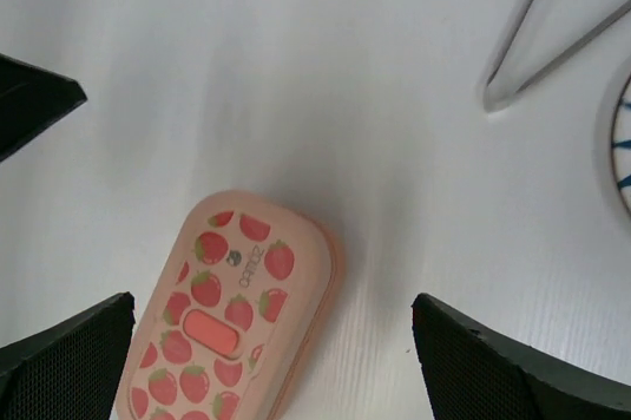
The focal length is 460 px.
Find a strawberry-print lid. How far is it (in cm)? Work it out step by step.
Pixel: (229, 306)
Edges: (149, 301), (287, 364)
Apparent span = sqrt((287 - 149)**2 + (364 - 301)**2) = 152 px
Physical span ~ 10.5 cm
Distance = focal length * physical span / apparent span = 460 * 10.5 / 152 = 31.8 cm
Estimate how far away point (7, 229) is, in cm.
50.3
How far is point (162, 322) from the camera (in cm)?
31.5
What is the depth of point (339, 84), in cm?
38.8
